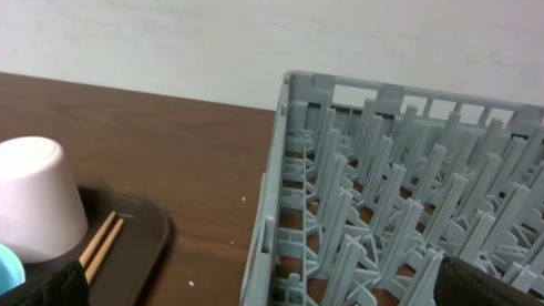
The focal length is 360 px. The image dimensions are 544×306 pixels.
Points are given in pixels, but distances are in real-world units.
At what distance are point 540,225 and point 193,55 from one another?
51.4 centimetres

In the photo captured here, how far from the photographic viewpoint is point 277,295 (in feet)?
0.910

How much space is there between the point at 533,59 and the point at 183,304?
1.959 feet

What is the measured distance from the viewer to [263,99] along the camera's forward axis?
608 mm

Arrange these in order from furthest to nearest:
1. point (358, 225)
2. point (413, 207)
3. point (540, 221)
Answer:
point (540, 221), point (358, 225), point (413, 207)

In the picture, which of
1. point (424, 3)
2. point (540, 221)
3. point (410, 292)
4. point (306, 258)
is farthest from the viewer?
point (424, 3)

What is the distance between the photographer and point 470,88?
58.0cm

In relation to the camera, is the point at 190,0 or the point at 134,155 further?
the point at 190,0

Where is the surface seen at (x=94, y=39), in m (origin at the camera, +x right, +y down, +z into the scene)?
(-0.292, -0.187, 0.576)

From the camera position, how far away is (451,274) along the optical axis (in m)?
0.091

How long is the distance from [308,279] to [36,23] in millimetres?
589

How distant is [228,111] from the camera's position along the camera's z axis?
1.948ft

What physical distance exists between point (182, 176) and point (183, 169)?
17 millimetres

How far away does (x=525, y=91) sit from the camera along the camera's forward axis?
0.578 metres

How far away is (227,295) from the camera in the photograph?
0.286m

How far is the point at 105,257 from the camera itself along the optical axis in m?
0.297

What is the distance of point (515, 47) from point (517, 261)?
1.142ft

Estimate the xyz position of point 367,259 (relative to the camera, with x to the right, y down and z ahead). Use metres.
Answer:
(0.083, 0.094, 0.318)

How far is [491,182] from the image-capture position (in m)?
0.451

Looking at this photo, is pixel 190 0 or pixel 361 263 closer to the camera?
pixel 361 263

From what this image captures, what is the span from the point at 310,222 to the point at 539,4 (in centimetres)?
46.3

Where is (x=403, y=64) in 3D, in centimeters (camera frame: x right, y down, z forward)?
(20.4, -13.6, 56.9)

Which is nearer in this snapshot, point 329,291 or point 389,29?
point 329,291
